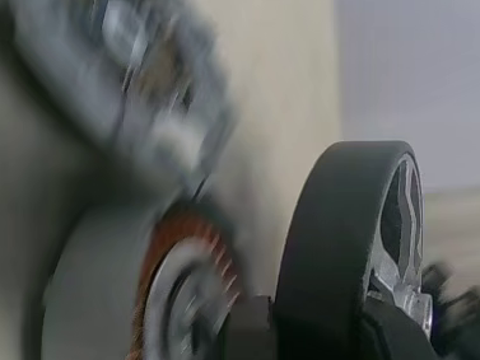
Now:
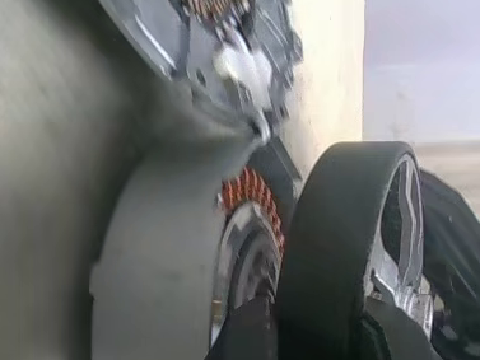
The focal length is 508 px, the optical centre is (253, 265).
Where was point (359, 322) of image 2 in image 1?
on the gripper
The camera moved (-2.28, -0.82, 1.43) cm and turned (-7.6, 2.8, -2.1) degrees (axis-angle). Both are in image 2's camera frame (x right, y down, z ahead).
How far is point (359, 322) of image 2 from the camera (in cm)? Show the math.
Same point in image 1: it moves with the camera, so can't triangulate
Depth ≈ 8.0 cm
